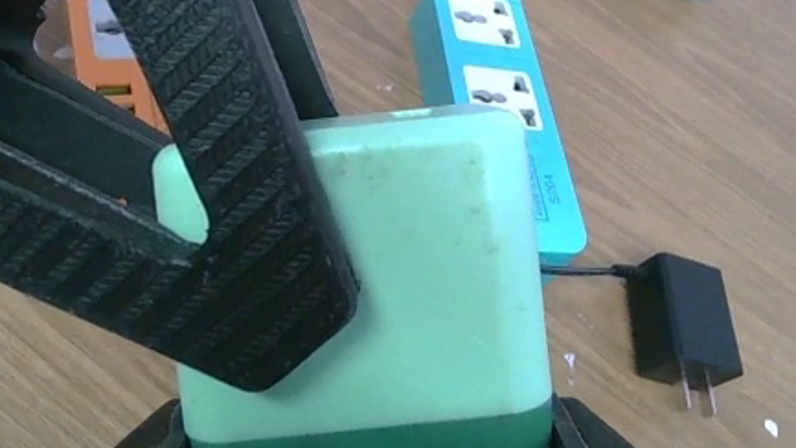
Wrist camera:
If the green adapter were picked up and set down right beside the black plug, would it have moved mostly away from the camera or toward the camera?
away from the camera
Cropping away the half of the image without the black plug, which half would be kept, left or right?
right
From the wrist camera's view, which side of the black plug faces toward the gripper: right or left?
left
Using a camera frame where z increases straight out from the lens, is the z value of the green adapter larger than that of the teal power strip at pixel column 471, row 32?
no
